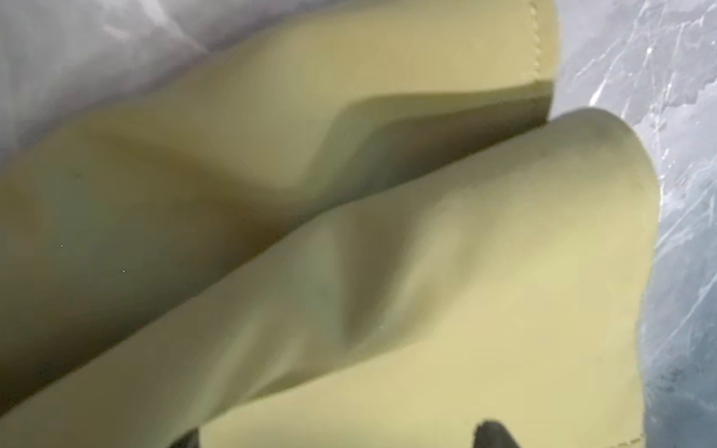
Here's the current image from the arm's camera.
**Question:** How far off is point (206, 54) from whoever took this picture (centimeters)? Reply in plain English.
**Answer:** The range from the camera to point (206, 54) is 10.9 cm.

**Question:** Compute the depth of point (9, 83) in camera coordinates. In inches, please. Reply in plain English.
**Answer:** Point (9, 83) sits 3.7 in from the camera.

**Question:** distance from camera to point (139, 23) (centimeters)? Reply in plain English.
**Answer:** Point (139, 23) lies at roughly 10.1 cm from the camera.

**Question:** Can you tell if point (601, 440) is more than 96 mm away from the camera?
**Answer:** Yes

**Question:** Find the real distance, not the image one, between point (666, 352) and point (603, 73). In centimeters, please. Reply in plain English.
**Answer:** The actual distance between point (666, 352) and point (603, 73) is close to 11.1 cm.

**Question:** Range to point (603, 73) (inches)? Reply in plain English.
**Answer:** Point (603, 73) appears at a camera distance of 6.8 in.

